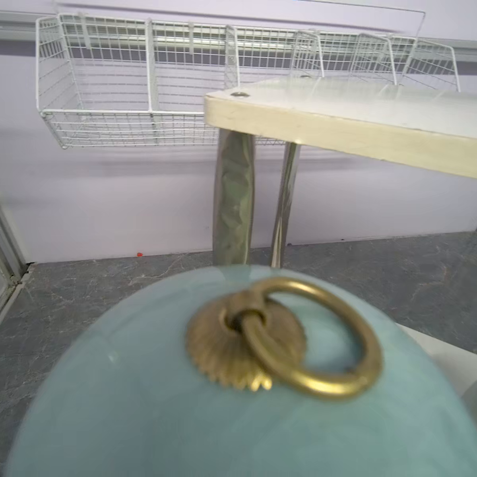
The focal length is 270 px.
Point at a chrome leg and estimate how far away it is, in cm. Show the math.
Position in the image: (233, 189)
Edges: (213, 197), (253, 198)
Size in pixels = √((253 - 213)² + (198 - 197)²) = 40 px
True size ≈ 3.0 cm
Depth = focal length × true size / size in pixels = 270 × 3.0 / 40 = 20.2 cm
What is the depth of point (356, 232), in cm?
68.5
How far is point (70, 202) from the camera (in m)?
0.518
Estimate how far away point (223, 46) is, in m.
0.424
